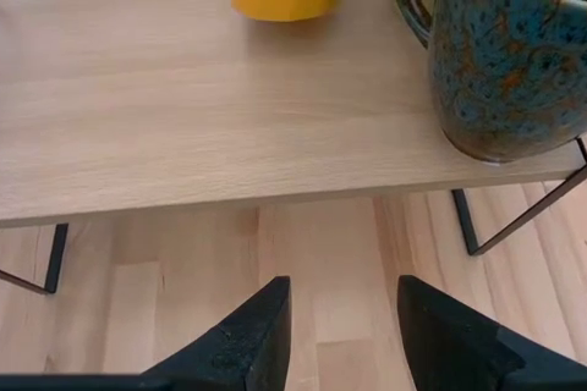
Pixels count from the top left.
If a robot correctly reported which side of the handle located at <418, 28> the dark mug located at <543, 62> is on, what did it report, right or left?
right
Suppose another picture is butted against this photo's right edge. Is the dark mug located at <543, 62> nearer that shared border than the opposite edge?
yes
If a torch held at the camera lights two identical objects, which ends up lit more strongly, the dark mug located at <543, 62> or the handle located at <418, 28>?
the dark mug
